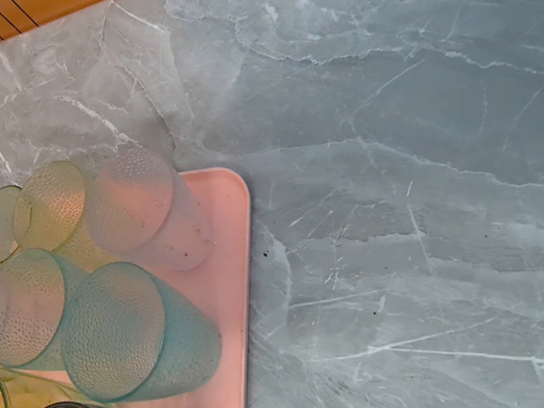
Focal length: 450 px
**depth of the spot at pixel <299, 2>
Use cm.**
The depth is 46.3 cm.

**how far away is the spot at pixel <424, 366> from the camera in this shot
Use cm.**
Its depth is about 32.9 cm.

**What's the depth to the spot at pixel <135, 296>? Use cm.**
Maybe 26.7 cm.

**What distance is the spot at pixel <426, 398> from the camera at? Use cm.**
The depth is 32.2 cm.

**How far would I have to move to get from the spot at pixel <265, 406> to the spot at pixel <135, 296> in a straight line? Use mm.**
Straight line: 138 mm.

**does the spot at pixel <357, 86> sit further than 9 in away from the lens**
yes

